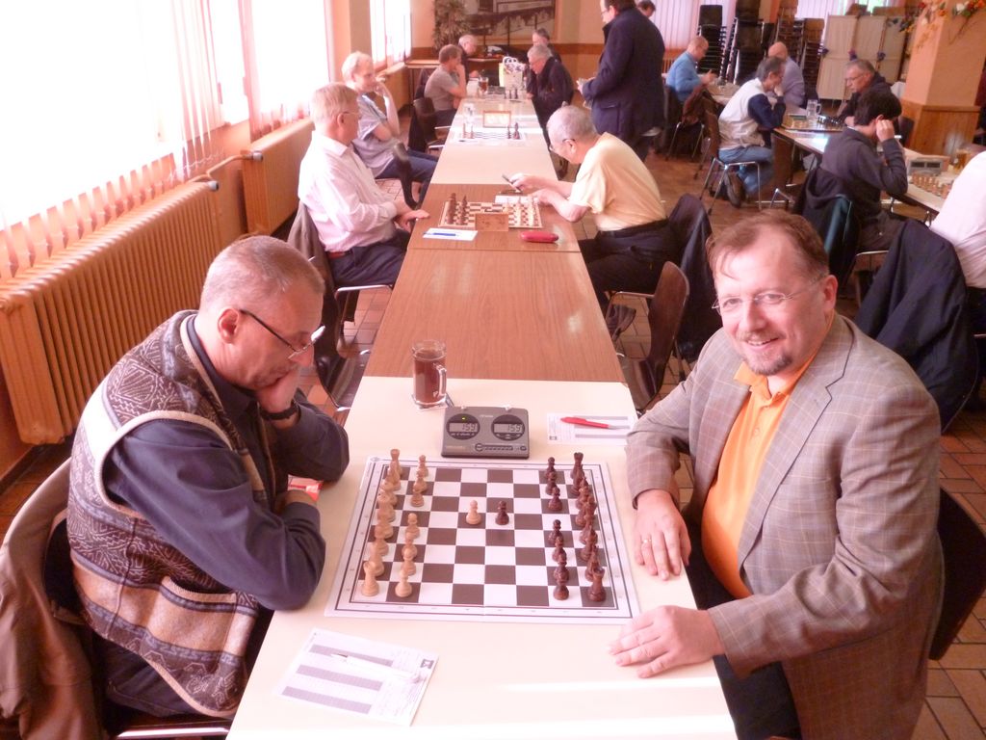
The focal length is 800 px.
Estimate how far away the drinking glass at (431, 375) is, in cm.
198.7
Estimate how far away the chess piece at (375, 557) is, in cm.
141.4
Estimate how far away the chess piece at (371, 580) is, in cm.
136.9
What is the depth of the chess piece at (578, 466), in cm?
171.5
